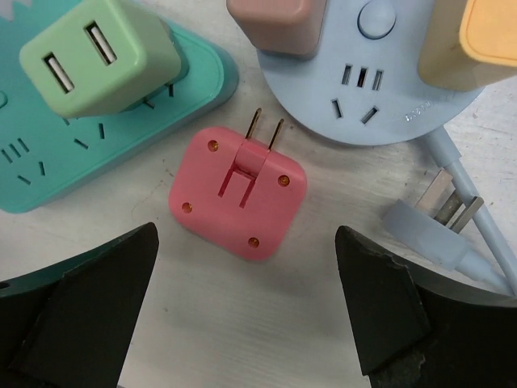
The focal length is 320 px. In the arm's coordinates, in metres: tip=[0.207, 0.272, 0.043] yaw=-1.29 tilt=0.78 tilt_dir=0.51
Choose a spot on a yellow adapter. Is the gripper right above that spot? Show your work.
Yellow adapter: at (489, 33)
Going straight down, the gripper lands at: (252, 227)
Gap right in the image ~ 0.078 m
Gap up in the image ~ 0.069 m
Image right, in the arm's axes = (cos(yaw), sin(yaw)) = (cos(-1.29), sin(-1.29)) = (0.277, -0.961)
Image up, in the arm's axes = (-sin(yaw), cos(yaw)) = (0.961, 0.277)
Move = gap right * image right + gap up * image up = 0.078 * (0.277, -0.961) + 0.069 * (0.961, 0.277) = (0.088, -0.056) m
Goal = tip + move = (0.207, 0.272) + (0.088, -0.056) = (0.295, 0.216) m
Length of the move = sqrt(0.088**2 + (-0.056)**2) = 0.104 m
Lined up (within 0.02 m)? 0.104 >= 0.02, so no
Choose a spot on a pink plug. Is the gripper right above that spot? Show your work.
Pink plug: at (238, 190)
Going straight down, the gripper lands at: (252, 227)
Gap right in the image ~ -0.007 m
Gap up in the image ~ 0.019 m
Image right, in the arm's axes = (cos(yaw), sin(yaw)) = (cos(-1.29), sin(-1.29)) = (0.277, -0.961)
Image up, in the arm's axes = (-sin(yaw), cos(yaw)) = (0.961, 0.277)
Move = gap right * image right + gap up * image up = -0.007 * (0.277, -0.961) + 0.019 * (0.961, 0.277) = (0.016, 0.012) m
Goal = tip + move = (0.207, 0.272) + (0.016, 0.012) = (0.223, 0.284) m
Length of the move = sqrt(0.016**2 + 0.012**2) = 0.02000 m
Lined up (within 0.02 m)? 0.02000 >= 0.02, so no
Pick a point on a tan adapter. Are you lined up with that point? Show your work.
Tan adapter: at (275, 19)
Going straight down, the gripper lands at: (252, 227)
Gap right in the image ~ 0.021 m
Gap up in the image ~ 0.075 m
Image right, in the arm's axes = (cos(yaw), sin(yaw)) = (cos(-1.29), sin(-1.29)) = (0.277, -0.961)
Image up, in the arm's axes = (-sin(yaw), cos(yaw)) = (0.961, 0.277)
Move = gap right * image right + gap up * image up = 0.021 * (0.277, -0.961) + 0.075 * (0.961, 0.277) = (0.078, 0.001) m
Goal = tip + move = (0.207, 0.272) + (0.078, 0.001) = (0.285, 0.273) m
Length of the move = sqrt(0.078**2 + 0.001**2) = 0.078 m
Lined up (within 0.02 m)? 0.078 >= 0.02, so no
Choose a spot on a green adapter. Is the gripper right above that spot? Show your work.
Green adapter: at (101, 52)
Going straight down, the gripper lands at: (252, 227)
Gap right in the image ~ -0.033 m
Gap up in the image ~ 0.068 m
Image right, in the arm's axes = (cos(yaw), sin(yaw)) = (cos(-1.29), sin(-1.29)) = (0.277, -0.961)
Image up, in the arm's axes = (-sin(yaw), cos(yaw)) = (0.961, 0.277)
Move = gap right * image right + gap up * image up = -0.033 * (0.277, -0.961) + 0.068 * (0.961, 0.277) = (0.056, 0.051) m
Goal = tip + move = (0.207, 0.272) + (0.056, 0.051) = (0.263, 0.323) m
Length of the move = sqrt(0.056**2 + 0.051**2) = 0.076 m
Lined up (within 0.02 m)? 0.076 >= 0.02, so no
